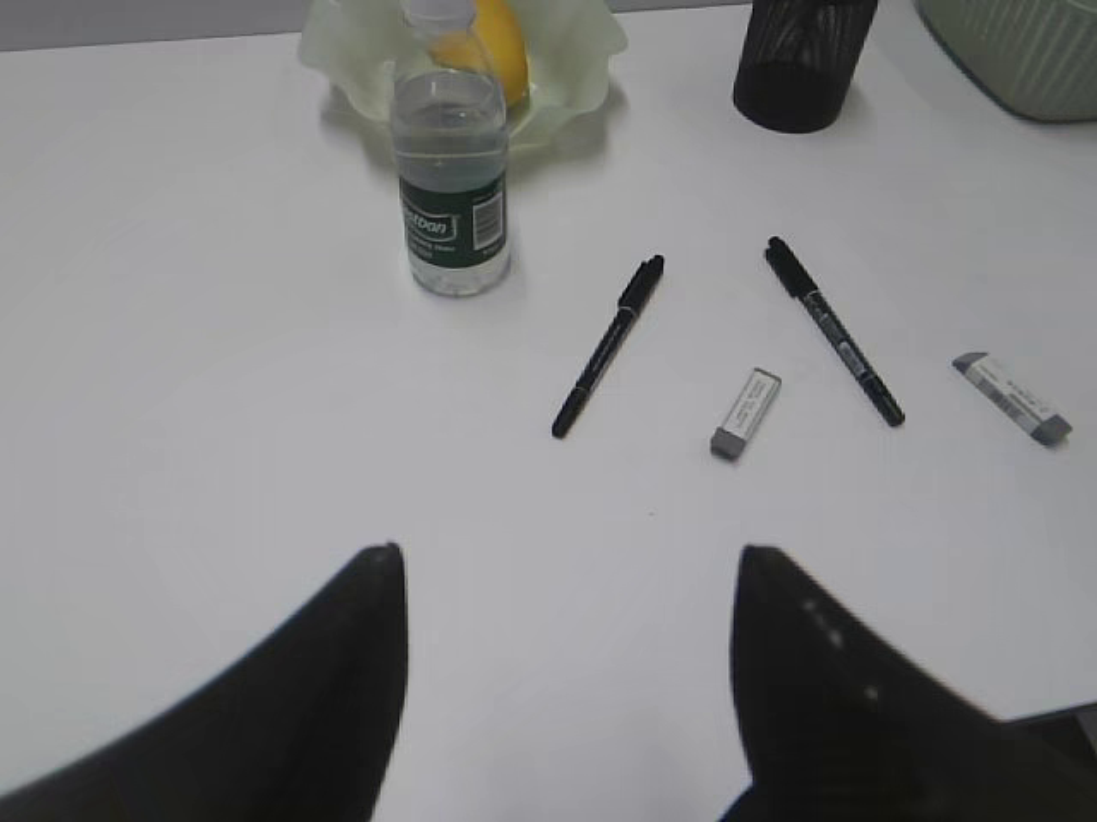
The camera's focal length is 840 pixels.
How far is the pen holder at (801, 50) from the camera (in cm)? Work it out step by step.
Physical size ≈ 7.4 cm
Edges: (744, 45), (852, 71)
Size in the image = √((852 − 744)² + (71 − 45)²) = 111 px
Distance from the camera = focal length × physical size ÷ size in the image = 840 × 7.4 ÷ 111 = 56.0 cm
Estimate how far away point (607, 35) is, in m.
0.57
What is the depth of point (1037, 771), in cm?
6.8
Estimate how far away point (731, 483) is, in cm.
41.2
